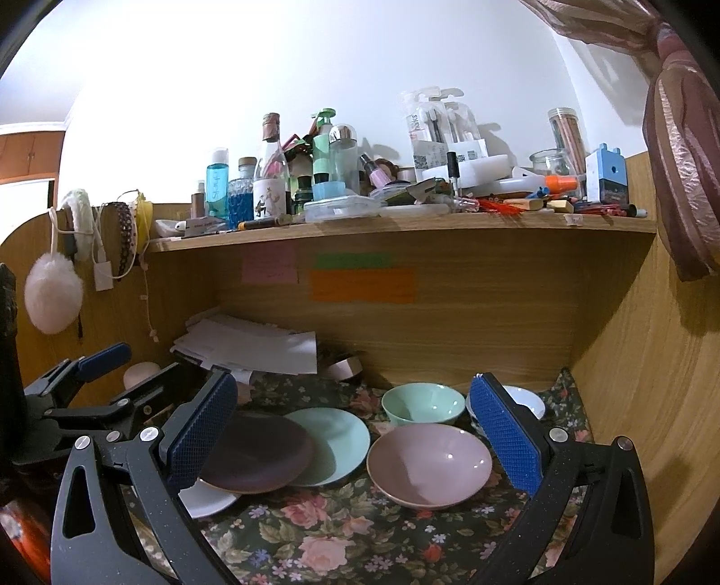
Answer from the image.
- What is the distance between pixel <482, 272> and pixel <496, 495>, measured point to point (centimeters)?
- Approx. 36 cm
- Is the distance from the camera to pixel <482, 272> smaller than the distance from the camera to pixel <544, 467>? (Y/N)
- N
- What's the length of the vector from pixel <412, 417> to pixel <286, 102> (centimeters)?
- Approx. 70 cm
- Quick one: pixel <321, 223> or pixel <327, 138>, which is farther out from the camera?
- Pixel <327, 138>
- What distance is there between pixel <321, 223> and pixel <544, 467> (centimeters)?
- Approx. 28 cm
- From this vantage point, how far off is pixel <496, 495> (centimeters)?
- Approx. 26 cm
